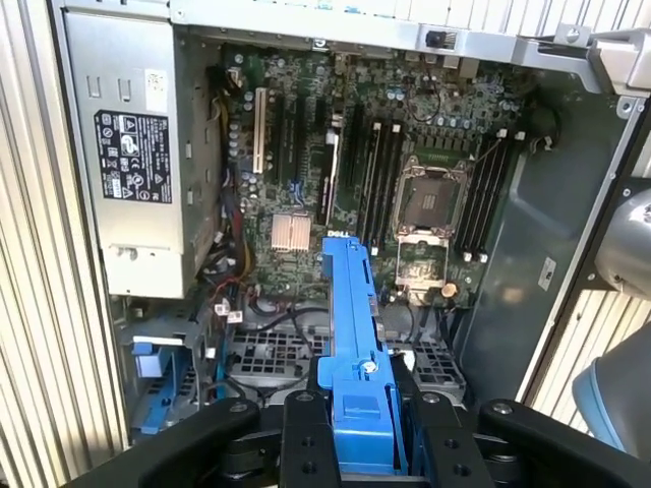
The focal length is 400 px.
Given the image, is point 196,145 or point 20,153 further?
point 20,153

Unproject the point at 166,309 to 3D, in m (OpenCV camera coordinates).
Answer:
(-0.164, 0.062, 0.415)

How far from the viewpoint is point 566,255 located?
1.181 feet

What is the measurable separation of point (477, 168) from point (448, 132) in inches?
2.20

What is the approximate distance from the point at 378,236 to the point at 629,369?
0.941 ft

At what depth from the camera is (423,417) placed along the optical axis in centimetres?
10.6

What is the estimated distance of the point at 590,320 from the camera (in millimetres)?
591

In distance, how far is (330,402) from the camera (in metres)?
0.130

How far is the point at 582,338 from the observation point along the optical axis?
1.982 ft

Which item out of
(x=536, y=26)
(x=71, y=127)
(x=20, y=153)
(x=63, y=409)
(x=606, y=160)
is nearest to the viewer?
(x=71, y=127)

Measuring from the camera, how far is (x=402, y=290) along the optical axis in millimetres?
510

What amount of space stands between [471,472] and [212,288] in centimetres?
39.4

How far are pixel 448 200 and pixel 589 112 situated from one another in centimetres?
16.3

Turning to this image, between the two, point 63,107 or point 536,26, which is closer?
point 63,107

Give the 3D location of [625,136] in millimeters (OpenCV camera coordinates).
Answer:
(225, -85, 298)

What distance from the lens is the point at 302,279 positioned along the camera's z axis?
0.510m

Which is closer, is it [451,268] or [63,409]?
[451,268]

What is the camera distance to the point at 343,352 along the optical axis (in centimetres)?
15.2

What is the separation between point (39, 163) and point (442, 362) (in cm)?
55.6

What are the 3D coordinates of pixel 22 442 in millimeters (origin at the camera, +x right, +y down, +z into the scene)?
(-495, 317, 653)

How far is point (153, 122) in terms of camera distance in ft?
0.923

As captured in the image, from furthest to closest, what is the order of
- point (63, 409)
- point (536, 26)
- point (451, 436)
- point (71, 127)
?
point (63, 409), point (536, 26), point (71, 127), point (451, 436)

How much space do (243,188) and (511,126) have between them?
301mm
